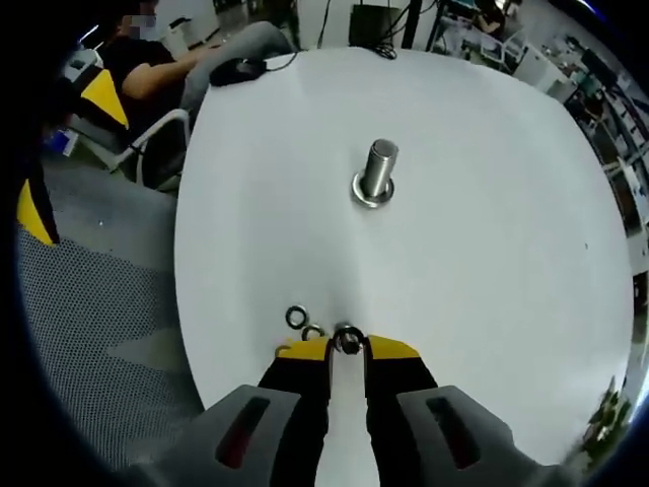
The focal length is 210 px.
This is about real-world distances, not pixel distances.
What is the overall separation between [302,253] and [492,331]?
0.643ft

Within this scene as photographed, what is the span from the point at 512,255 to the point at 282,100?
339mm

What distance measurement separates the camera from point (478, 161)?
210 mm

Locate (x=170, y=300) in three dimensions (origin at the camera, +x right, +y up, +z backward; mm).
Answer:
(-181, -62, -172)

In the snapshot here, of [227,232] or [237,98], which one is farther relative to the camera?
[237,98]

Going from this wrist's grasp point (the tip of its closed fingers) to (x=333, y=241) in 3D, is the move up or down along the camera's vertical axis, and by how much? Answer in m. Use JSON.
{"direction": "up", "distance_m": 0.056}

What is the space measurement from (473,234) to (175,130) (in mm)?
723

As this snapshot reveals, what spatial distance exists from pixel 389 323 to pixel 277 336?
91mm

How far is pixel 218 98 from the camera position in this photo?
24.6 cm

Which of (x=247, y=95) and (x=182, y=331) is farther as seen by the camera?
(x=247, y=95)

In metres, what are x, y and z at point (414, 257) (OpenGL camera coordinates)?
(0.065, -0.012, -0.176)

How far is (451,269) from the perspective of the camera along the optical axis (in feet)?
0.57

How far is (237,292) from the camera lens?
166mm

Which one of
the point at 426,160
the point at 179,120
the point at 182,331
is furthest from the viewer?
the point at 179,120

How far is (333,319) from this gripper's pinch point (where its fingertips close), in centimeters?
3.7

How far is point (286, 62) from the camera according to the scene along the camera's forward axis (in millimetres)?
272

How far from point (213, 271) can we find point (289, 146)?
0.485 feet

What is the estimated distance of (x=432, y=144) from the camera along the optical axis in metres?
0.21

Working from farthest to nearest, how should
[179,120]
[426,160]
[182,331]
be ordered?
[179,120], [426,160], [182,331]

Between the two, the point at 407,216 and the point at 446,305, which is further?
the point at 407,216

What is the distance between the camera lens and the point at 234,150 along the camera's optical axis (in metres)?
0.21

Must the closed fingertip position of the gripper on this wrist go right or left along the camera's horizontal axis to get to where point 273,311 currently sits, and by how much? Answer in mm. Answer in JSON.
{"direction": "left", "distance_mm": 64}

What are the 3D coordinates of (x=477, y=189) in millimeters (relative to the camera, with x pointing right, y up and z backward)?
(154, 60, -198)

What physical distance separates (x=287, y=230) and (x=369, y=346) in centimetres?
12.2

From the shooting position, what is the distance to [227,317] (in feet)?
0.52

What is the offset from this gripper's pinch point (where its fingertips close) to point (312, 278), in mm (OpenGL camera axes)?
(-32, 27, -43)

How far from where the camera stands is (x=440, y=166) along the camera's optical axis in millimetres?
204
